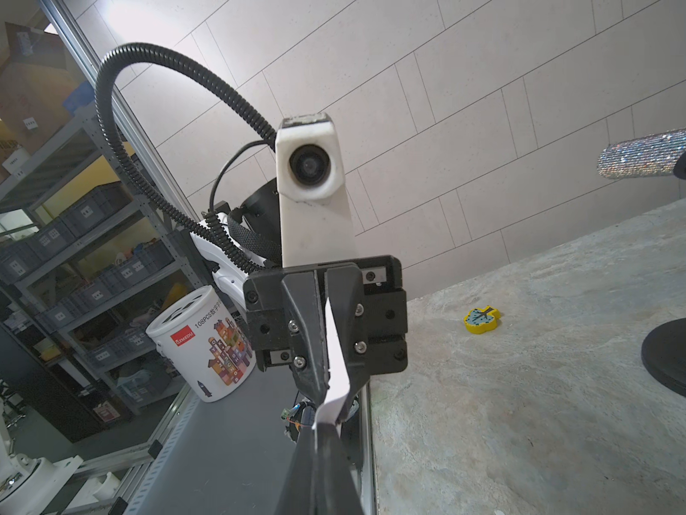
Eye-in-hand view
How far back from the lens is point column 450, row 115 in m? 0.614 m.
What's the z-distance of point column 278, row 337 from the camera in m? 0.187 m.
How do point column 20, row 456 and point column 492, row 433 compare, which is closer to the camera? Point column 492, row 433.
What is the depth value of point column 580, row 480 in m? 0.298 m.
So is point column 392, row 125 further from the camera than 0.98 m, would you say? No.
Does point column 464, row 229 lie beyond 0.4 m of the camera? Yes.
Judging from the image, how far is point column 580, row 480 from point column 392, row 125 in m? 0.579 m.
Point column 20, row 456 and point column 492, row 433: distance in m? 1.091 m.
